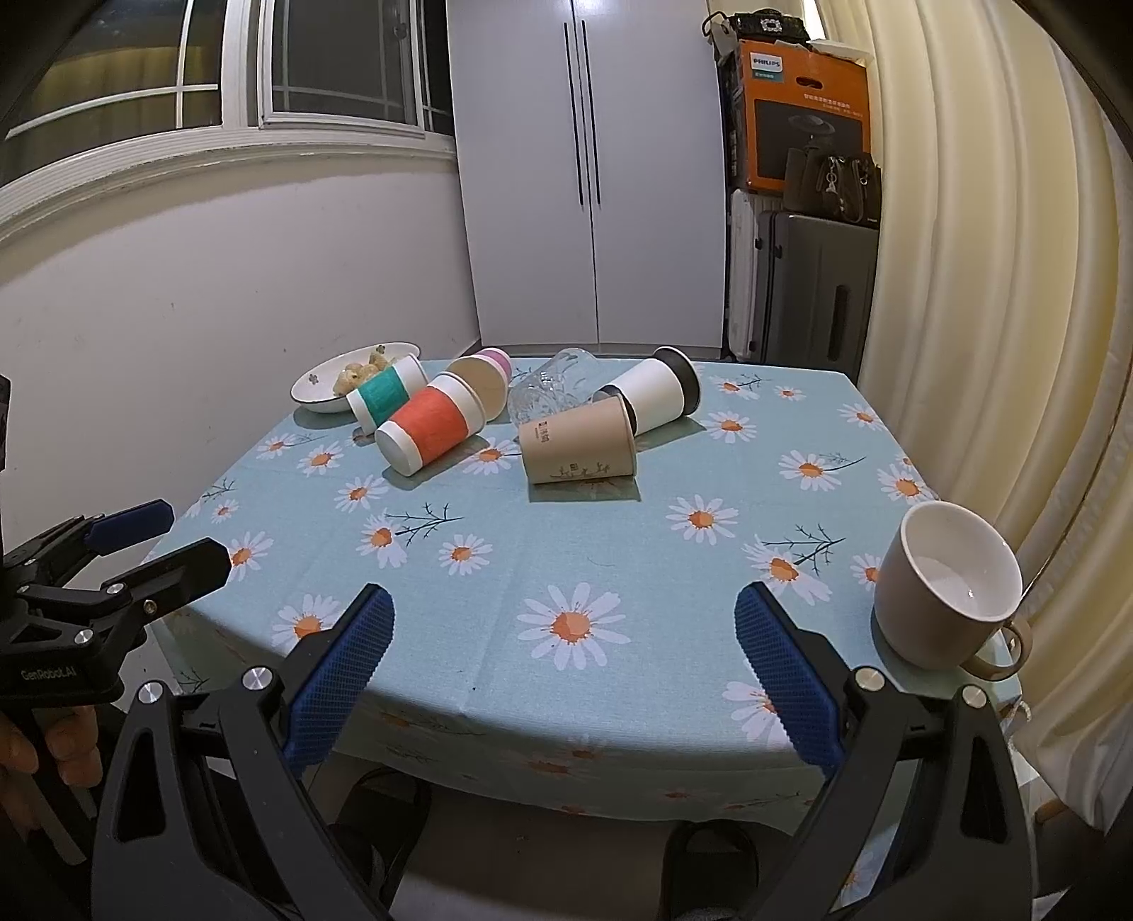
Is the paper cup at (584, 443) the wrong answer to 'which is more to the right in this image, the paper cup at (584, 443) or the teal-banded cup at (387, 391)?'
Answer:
No
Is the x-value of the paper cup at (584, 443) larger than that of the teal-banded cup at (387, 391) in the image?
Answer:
Yes
